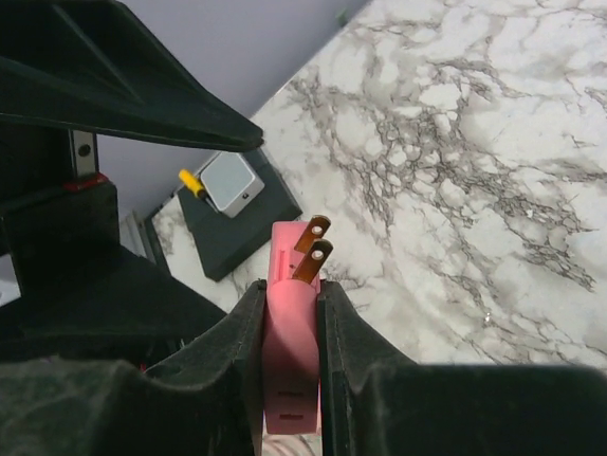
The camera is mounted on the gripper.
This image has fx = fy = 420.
### What is the distance between the camera and the spot at (169, 239)?
About 69.8 centimeters from the camera.

### Next: depth of the spot at (587, 72) minus depth of the spot at (11, 312).
That's about 25.7 centimeters.

### Work out how far the spot at (163, 184) is from the camera's viewpoint.
About 79.1 centimeters from the camera.

### How far off is the spot at (59, 140) from whoever took this picture?
About 17.8 centimeters from the camera.

### how far is the spot at (163, 184) from the spot at (528, 263) in real life
Somewhere around 63.9 centimeters.

